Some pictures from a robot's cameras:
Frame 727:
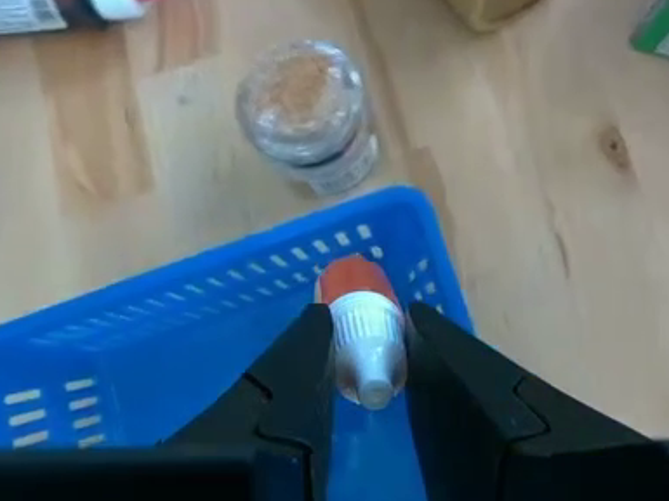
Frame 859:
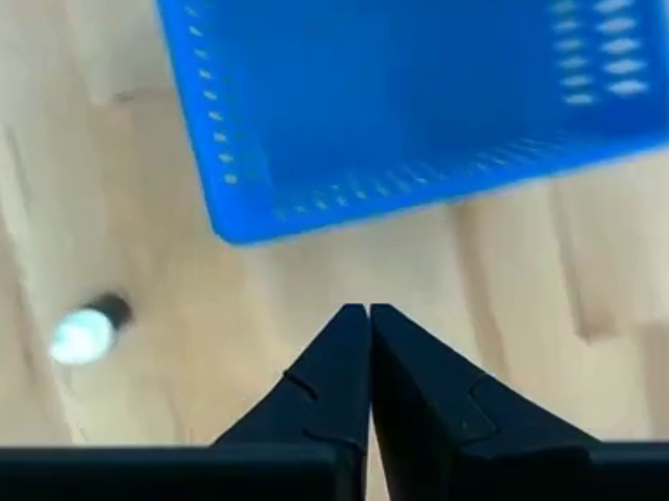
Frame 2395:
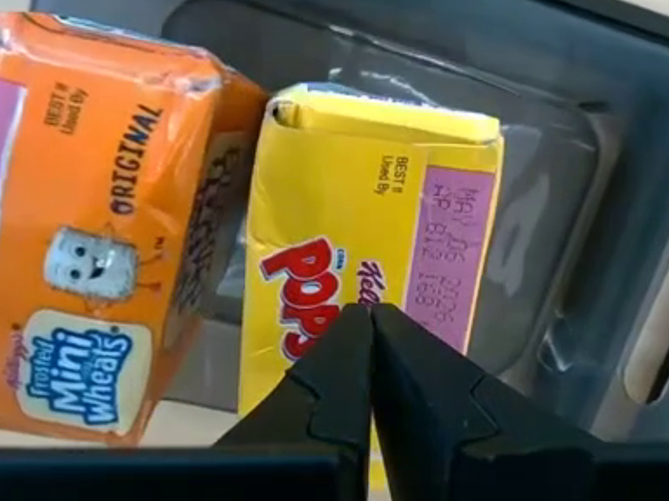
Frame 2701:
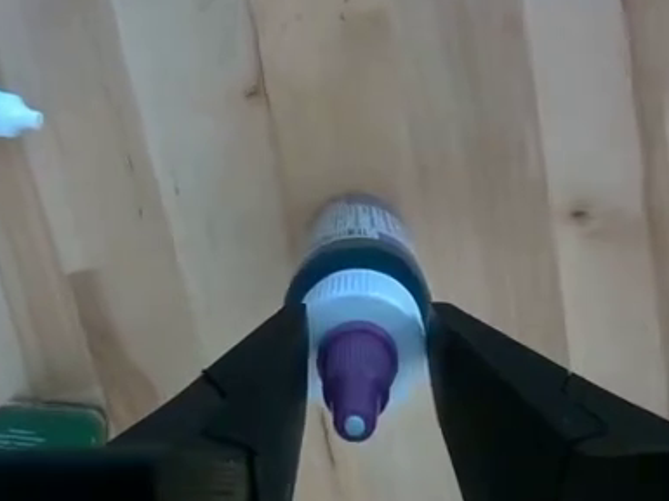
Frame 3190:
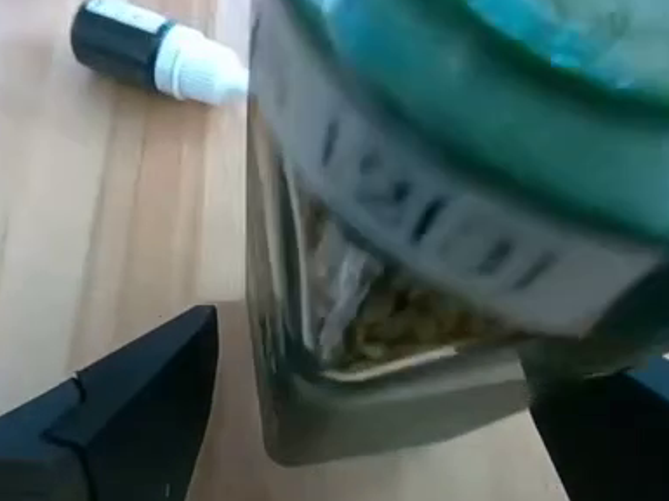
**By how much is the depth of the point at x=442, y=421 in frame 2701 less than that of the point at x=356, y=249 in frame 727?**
0.084 m

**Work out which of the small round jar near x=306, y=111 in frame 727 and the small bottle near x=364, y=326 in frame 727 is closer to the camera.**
the small bottle

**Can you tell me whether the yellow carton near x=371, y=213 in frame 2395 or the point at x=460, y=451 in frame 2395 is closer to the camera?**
the point at x=460, y=451 in frame 2395

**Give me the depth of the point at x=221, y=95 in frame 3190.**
0.145 m

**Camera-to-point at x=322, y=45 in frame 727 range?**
0.165 m

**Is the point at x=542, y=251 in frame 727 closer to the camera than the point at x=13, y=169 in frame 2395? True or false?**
false

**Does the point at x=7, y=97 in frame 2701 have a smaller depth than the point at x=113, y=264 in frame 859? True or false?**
true

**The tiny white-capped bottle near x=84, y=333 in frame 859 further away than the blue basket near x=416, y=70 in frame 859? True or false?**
false

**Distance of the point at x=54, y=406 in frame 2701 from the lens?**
0.219 m

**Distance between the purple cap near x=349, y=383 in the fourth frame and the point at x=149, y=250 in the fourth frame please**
0.133 m

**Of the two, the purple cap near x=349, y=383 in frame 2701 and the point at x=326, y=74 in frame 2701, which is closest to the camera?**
the purple cap near x=349, y=383 in frame 2701

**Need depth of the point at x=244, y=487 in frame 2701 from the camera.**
0.057 m

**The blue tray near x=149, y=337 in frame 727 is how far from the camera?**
0.221 m

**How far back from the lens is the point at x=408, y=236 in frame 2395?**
0.116 m

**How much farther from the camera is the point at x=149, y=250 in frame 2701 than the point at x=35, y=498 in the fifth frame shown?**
0.155 m

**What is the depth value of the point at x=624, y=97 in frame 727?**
0.203 m

